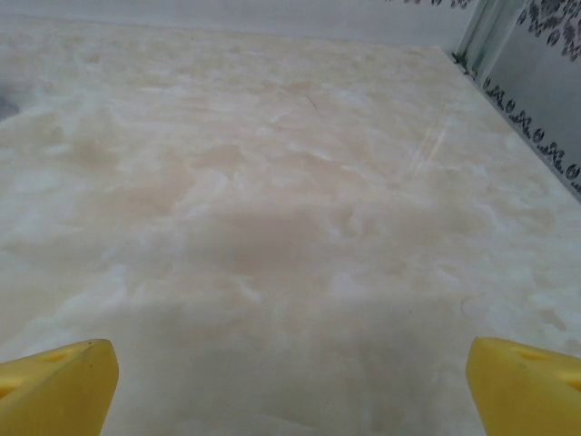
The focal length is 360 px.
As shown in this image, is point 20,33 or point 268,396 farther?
point 20,33

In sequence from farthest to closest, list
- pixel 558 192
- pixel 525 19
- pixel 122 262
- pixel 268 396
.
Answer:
pixel 525 19
pixel 558 192
pixel 122 262
pixel 268 396

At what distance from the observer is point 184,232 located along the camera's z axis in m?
0.197

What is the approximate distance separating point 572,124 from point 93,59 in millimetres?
454

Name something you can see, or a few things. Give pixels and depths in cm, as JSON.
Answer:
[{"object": "patterned wall", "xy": [545, 118], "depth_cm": 37.7}]

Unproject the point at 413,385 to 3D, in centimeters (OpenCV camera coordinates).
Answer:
(5.3, 7.1, 15.4)

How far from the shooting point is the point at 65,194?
0.205 metres

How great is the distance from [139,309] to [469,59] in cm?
49.7

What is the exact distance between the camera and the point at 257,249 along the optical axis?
0.194 metres

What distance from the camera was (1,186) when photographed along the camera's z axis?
20.3 centimetres

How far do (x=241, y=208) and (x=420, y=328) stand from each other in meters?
0.117

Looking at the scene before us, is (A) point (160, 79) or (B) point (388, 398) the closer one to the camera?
(B) point (388, 398)

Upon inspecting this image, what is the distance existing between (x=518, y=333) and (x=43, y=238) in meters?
0.248

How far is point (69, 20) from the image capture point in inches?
14.41

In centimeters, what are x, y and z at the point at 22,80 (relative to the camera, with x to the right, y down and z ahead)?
(-21.3, -11.2, 28.0)

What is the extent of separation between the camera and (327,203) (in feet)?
0.739

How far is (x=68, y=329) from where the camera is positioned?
0.502 feet

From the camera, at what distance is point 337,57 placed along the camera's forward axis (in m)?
0.378
